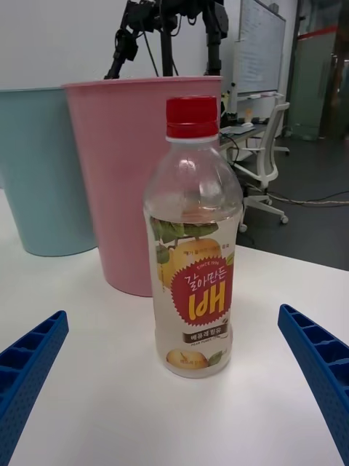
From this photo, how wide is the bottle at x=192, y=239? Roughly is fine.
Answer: ~59 mm
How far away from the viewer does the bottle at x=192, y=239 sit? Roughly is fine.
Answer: ~174 mm
